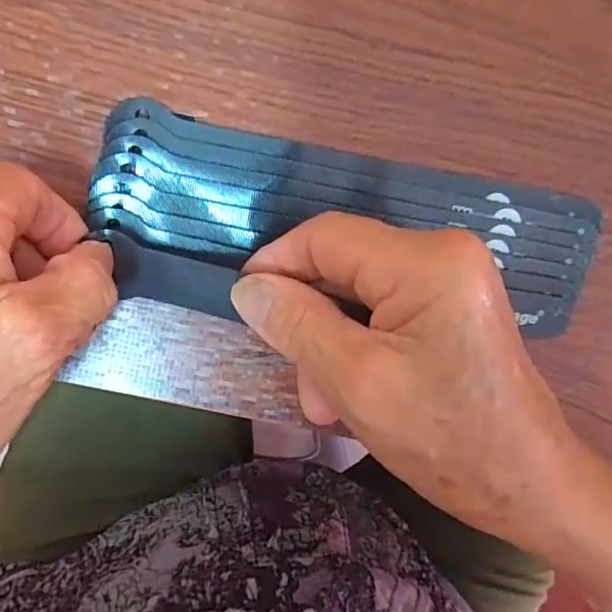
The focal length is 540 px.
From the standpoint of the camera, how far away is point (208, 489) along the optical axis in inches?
12.21

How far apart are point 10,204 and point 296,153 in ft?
0.337

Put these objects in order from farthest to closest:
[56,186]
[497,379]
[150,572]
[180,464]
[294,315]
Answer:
[180,464] > [150,572] > [56,186] > [294,315] > [497,379]

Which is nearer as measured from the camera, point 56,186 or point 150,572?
point 56,186

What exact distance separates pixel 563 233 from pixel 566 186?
20mm

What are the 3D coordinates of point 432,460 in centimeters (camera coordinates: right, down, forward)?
(3.4, 4.1, 14.6)

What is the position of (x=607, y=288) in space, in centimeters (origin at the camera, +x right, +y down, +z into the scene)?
(12.9, -0.8, 23.8)

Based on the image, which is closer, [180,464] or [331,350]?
[331,350]

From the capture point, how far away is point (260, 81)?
20.7 centimetres

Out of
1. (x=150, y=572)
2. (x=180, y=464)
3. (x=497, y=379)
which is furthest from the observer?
(x=180, y=464)

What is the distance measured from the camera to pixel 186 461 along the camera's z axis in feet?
1.089

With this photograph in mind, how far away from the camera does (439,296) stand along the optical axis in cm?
14.2

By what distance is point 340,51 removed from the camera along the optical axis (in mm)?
208

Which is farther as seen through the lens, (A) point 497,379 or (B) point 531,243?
(B) point 531,243

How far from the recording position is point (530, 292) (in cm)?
23.2

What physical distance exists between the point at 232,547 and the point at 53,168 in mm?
188

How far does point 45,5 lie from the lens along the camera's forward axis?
0.192 m

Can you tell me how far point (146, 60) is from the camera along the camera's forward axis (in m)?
0.200

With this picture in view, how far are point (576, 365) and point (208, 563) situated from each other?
0.617ft

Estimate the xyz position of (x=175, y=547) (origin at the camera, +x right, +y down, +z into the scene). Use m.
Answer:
(-0.066, 0.121, 0.273)

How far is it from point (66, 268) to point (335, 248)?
83 millimetres

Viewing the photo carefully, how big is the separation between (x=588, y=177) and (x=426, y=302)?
13.7cm

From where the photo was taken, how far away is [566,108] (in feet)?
0.748
